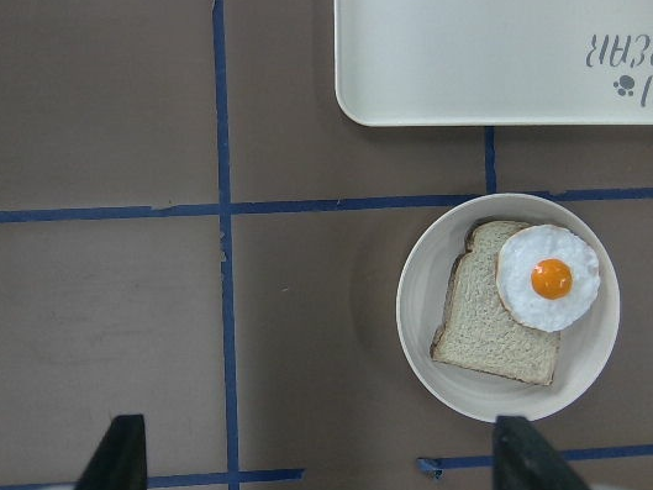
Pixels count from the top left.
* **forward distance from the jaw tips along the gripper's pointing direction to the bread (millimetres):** 327
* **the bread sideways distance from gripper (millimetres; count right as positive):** +165
